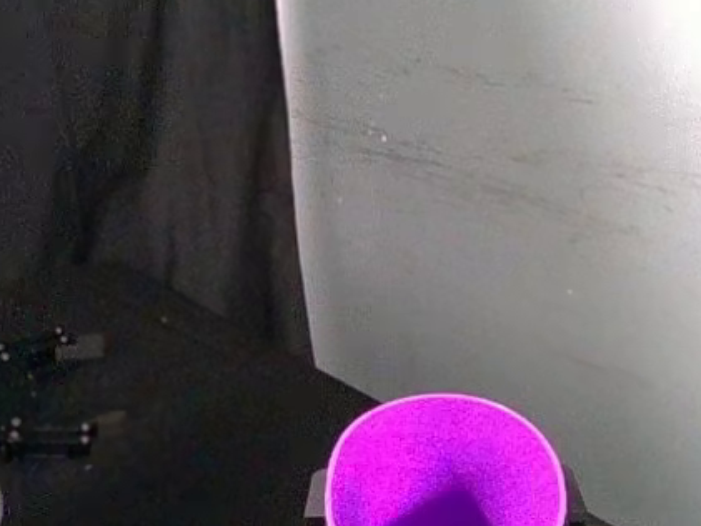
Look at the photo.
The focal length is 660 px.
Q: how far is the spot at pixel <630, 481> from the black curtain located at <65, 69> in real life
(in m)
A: 0.894 meters
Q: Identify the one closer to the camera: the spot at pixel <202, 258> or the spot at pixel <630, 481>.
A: the spot at pixel <630, 481>
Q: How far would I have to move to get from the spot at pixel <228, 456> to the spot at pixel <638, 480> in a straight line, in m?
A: 0.529 meters
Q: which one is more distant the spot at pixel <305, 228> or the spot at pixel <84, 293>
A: the spot at pixel <305, 228>
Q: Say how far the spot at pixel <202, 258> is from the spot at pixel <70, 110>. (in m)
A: 0.287 meters
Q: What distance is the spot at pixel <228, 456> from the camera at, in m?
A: 0.585 meters
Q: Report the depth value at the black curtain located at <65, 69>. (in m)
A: 0.858 meters
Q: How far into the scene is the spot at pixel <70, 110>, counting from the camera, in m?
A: 0.880 meters
